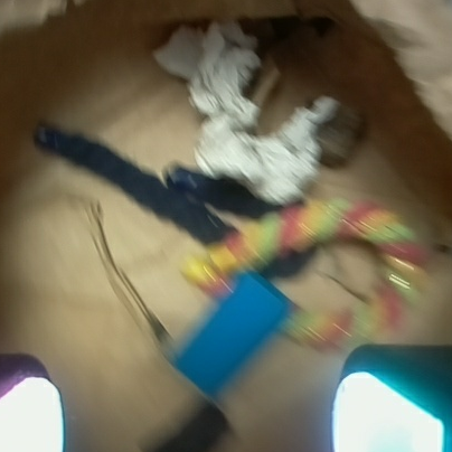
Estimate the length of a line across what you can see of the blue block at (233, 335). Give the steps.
Physical size: about 2.8 cm
Edge pixels: (209, 316), (255, 352)
Size in pixels = sqrt((255 - 209)^2 + (352 - 316)^2) = 58 px
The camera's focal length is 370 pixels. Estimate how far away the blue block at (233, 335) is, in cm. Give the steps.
Distance from the camera = focal length * physical size / size in pixels = 370 * 2.8 / 58 = 17.9 cm
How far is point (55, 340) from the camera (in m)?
0.201
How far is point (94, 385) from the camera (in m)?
0.198
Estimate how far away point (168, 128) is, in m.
0.204
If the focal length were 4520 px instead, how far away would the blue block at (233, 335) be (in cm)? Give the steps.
Distance from the camera = focal length * physical size / size in pixels = 4520 * 2.8 / 58 = 218.2 cm
